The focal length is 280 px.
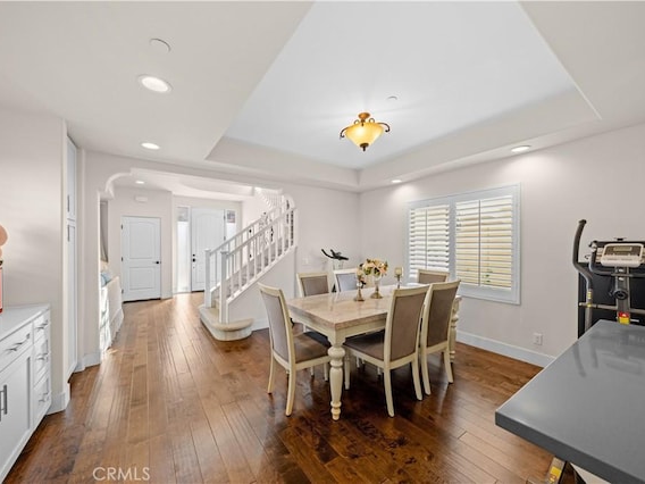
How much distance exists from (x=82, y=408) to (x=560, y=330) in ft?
15.1

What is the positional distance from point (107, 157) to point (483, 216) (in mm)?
4674

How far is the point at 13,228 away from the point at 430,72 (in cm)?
342

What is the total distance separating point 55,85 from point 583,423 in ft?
9.93

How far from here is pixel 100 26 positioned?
1327mm

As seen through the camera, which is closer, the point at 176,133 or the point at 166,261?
the point at 176,133

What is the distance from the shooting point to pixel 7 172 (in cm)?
207

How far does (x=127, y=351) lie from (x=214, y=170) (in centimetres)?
256

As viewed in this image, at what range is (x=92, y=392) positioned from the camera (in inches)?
99.8

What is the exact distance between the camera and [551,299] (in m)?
3.09

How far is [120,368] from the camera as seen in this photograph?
300 centimetres

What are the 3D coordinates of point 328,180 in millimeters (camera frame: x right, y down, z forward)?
(103, -1032, 4641)

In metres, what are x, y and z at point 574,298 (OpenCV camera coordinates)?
(2.62, 0.58, 2.93)

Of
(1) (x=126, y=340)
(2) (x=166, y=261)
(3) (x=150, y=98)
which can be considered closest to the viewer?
(3) (x=150, y=98)

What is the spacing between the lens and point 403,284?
4433 millimetres

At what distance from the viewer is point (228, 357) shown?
3.34m

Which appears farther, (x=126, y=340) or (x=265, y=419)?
(x=126, y=340)

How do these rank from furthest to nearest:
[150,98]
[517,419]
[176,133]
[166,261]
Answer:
[166,261], [176,133], [150,98], [517,419]

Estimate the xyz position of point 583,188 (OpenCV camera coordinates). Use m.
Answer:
(2.66, -0.55, 2.88)

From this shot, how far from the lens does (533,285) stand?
3.23 meters

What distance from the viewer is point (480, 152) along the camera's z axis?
3.26 meters

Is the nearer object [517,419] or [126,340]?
[517,419]

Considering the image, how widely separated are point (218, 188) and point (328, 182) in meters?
2.97
